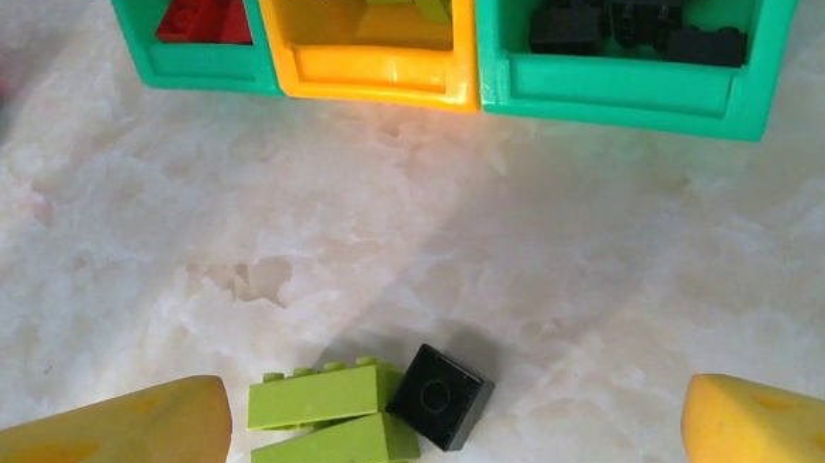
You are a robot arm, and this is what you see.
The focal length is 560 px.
What lateral and vertical jog brings the TCP onto the line toward the orange-yellow container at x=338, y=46? Tell me briefly.
Answer:
Shift 2.4 inches to the left and 0.6 inches up.
I need the approach-axis distance from the fingertips to the orange-yellow container. Tell me briefly.
Answer:
8.9 inches ahead.
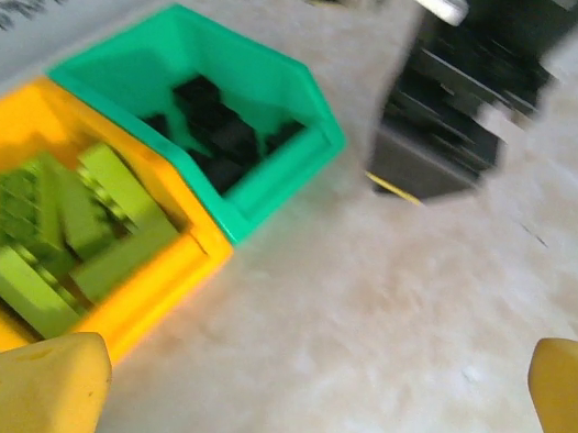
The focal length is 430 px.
What lateral and vertical jog brings the TCP onto the line toward the green bin at x=128, y=74? Tell me briefly.
Answer:
Shift 6.0 inches to the left and 0.5 inches up.
I need the approach-axis distance from the fingertips to the green bin at x=128, y=74. Tell me briefly.
Answer:
11.2 inches ahead.
